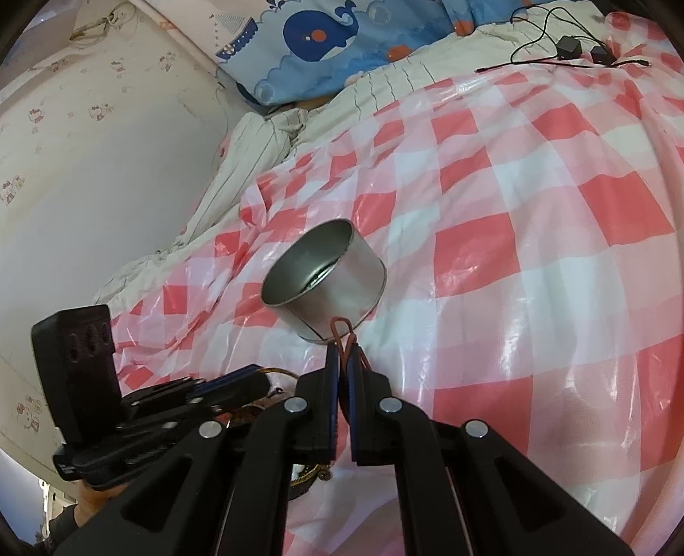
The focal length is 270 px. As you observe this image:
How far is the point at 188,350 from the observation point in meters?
0.349

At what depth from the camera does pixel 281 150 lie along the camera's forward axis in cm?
75.3

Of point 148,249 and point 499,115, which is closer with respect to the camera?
point 499,115

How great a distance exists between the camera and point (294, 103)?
86.2cm

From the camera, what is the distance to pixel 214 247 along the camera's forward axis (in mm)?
511

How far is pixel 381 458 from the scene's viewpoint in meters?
0.065

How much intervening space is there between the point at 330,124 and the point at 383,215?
1.859ft

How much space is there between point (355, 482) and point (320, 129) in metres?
0.816

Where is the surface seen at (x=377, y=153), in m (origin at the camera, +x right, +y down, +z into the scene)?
(0.053, -0.189, 0.382)

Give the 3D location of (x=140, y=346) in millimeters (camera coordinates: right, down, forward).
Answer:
(-382, 125, 402)

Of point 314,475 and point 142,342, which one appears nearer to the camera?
point 314,475

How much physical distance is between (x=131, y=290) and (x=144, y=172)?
59.5 cm

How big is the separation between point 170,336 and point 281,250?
1.022 feet

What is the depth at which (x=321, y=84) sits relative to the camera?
2.541ft

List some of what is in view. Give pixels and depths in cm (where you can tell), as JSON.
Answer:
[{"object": "thin red-brown cord bracelet", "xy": [344, 331]}, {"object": "blue whale-print pillow", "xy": [323, 36]}, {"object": "checked cloth", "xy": [541, 253], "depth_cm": 11.9}]

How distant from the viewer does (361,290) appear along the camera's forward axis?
19.9cm

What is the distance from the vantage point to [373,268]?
20.8 cm

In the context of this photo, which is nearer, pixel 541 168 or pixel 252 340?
pixel 541 168
